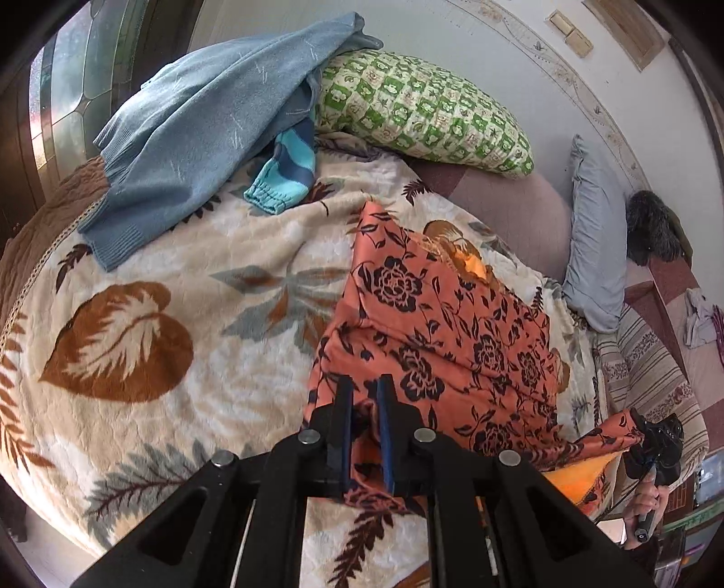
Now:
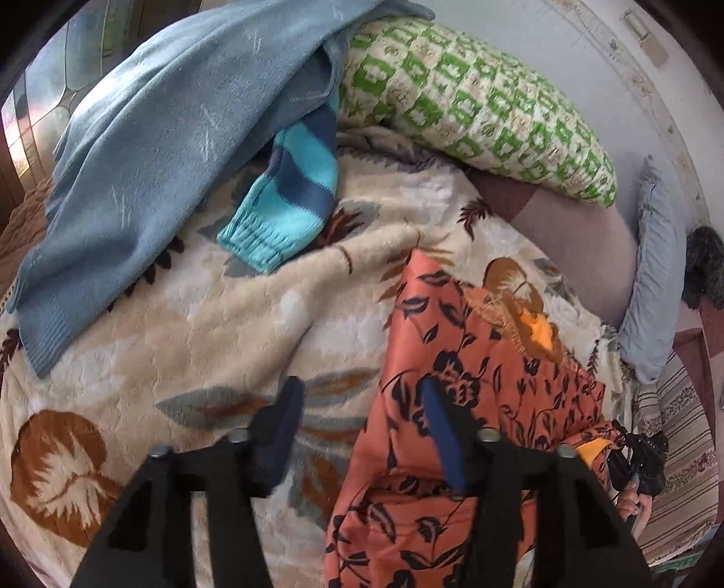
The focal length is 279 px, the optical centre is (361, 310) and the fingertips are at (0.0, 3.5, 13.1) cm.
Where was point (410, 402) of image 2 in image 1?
[371, 282]
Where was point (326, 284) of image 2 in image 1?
[313, 219]
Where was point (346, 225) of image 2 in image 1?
[323, 190]
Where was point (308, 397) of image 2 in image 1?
[305, 279]
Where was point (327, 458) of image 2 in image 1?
[319, 314]
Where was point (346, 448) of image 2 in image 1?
[331, 311]
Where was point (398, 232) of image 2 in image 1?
[357, 196]
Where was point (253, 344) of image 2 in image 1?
[271, 247]
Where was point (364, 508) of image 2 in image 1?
[345, 334]
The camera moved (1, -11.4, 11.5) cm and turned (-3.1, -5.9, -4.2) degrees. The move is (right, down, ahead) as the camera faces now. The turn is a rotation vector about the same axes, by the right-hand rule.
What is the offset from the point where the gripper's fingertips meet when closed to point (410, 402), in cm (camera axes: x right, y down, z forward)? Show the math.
In image 1: (371, 282)
Lens distortion: small
Corrected for the turn = (371, 282) rotated by (3.1, 5.9, 4.2) degrees = (403, 268)
Disparity in y = 268 - 402 = -134 px
Pixels from centre = 268 - 310 = -42 px
Depth = (focal length * move down - pixels from centre * move ahead) / disparity = (279 * (-11.4) - (-42) * 11.5) / (-134) = (-3180.6 - (-483)) / (-134) = -2697.6 / (-134) = 20.1 cm
Right of the camera: about 3.7 cm
Down from the camera: about 7.0 cm
From the fingertips = (right, down, depth) - fingertips = (3.7, 7.0, 20.1) - (0.0, 3.5, 13.1) = (3.7, 3.5, 7.0) cm
Between the fingers? no
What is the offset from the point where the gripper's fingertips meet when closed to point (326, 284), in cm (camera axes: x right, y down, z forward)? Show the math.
In image 1: (313, 219)
Lens distortion: too large to triangulate
Depth: about 21.9 cm
Right of the camera = (x - centre x) * depth / focal length = (326 - 361) * 21.9 / 279 = -2.7 cm
Down from the camera = (y - centre y) * depth / focal length = (284 - 310) * 21.9 / 279 = -2.0 cm
From the fingertips = (right, down, depth) - fingertips = (-2.7, -2.0, 21.9) - (0.0, 3.5, 13.1) = (-2.7, -5.5, 8.8) cm
Between the fingers? no
